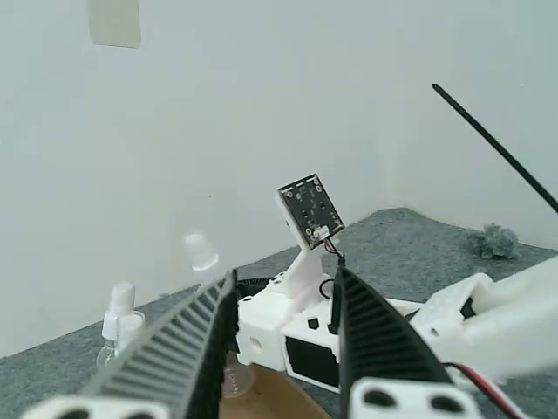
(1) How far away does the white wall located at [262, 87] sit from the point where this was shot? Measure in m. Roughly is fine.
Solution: 0.60m.
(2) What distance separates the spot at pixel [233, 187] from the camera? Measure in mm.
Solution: That's 604mm.
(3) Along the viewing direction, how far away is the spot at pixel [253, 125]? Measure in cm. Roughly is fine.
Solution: Maybe 60cm.
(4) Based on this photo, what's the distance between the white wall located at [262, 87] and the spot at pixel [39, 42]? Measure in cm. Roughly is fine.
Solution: It's about 29cm.
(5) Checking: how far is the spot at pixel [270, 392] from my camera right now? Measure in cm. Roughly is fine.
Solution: The camera is 36cm from the spot at pixel [270, 392].
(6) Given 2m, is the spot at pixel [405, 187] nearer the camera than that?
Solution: Yes
